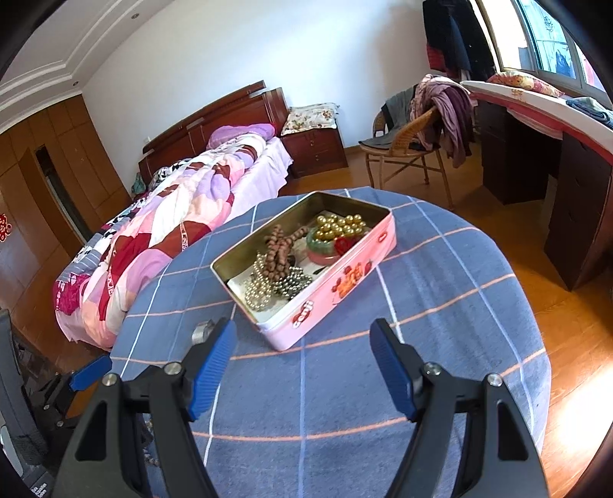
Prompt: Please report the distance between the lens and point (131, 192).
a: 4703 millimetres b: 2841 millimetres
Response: b

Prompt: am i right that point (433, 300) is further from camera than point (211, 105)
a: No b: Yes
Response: a

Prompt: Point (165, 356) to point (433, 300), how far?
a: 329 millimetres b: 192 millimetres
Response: a

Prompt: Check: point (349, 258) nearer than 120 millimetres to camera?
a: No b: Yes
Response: a

